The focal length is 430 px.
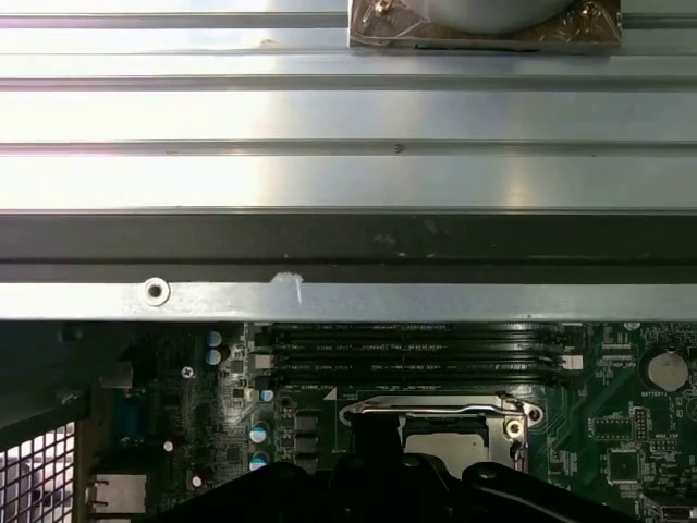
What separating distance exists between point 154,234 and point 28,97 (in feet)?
0.843

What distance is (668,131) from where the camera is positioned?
254 mm

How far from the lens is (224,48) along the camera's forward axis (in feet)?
0.845

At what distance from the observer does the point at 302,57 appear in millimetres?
257

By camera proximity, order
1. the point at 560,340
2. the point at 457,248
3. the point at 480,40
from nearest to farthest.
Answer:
the point at 457,248 < the point at 560,340 < the point at 480,40

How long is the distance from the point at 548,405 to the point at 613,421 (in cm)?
3.4

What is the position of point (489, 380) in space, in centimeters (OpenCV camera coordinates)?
(7.2, 5.8, 21.7)

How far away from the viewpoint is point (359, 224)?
0.243 ft

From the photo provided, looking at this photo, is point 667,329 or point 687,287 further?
point 667,329

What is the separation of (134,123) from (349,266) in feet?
0.772

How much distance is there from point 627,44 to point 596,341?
0.181m

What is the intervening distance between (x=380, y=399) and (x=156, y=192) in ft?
0.569

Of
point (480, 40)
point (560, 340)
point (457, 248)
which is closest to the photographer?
point (457, 248)

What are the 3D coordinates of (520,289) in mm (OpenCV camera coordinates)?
(30, 4, 74)

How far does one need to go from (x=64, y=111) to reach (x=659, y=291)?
302 mm

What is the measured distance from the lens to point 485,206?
253 mm

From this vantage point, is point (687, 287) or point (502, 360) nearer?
point (687, 287)

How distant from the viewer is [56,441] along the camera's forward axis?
0.170 m

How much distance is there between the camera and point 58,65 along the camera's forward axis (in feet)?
0.840

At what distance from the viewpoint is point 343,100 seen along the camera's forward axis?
0.257 metres

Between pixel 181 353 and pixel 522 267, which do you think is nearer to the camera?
pixel 522 267

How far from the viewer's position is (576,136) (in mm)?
255

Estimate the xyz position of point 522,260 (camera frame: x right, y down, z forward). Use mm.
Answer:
(30, -1, 74)
